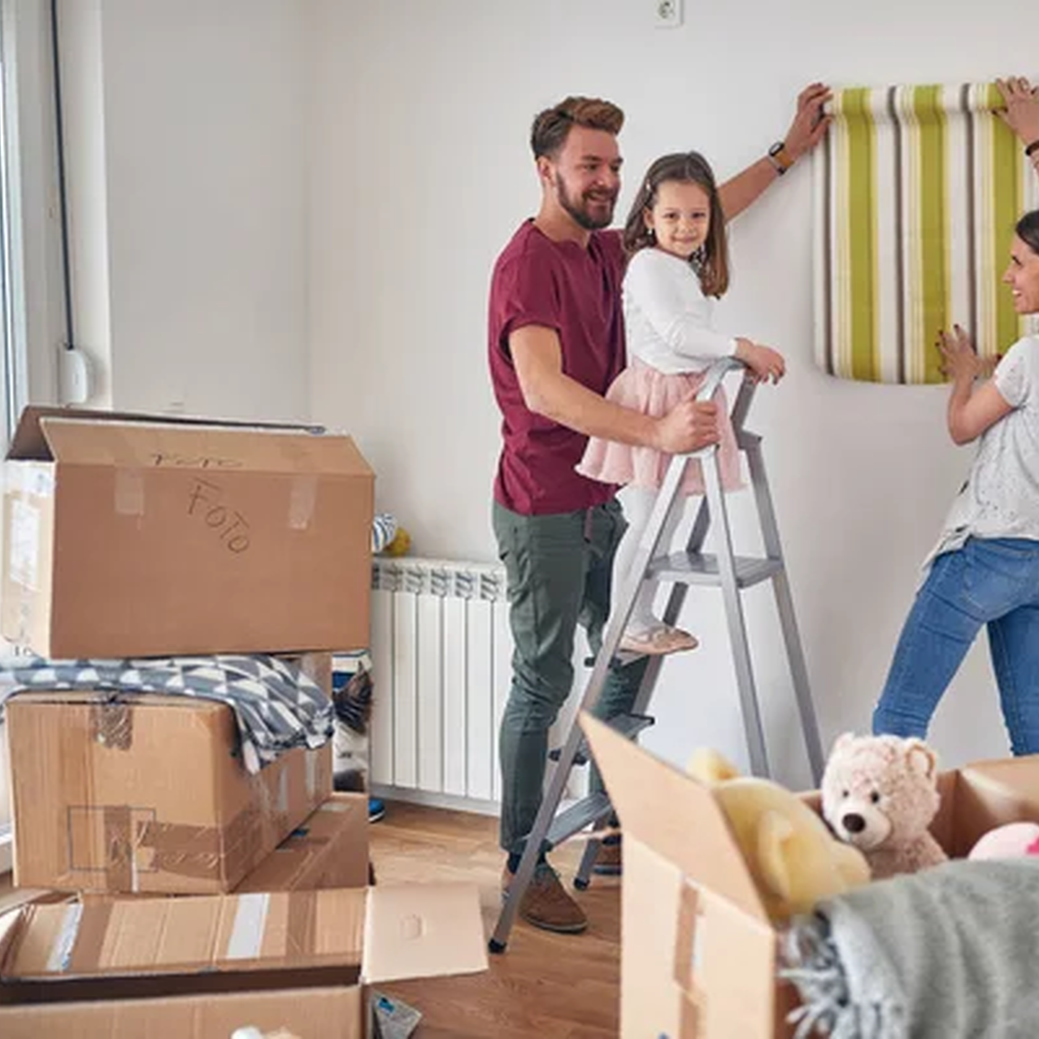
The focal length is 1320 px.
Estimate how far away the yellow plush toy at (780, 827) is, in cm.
120.4
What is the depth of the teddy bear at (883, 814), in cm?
142.9
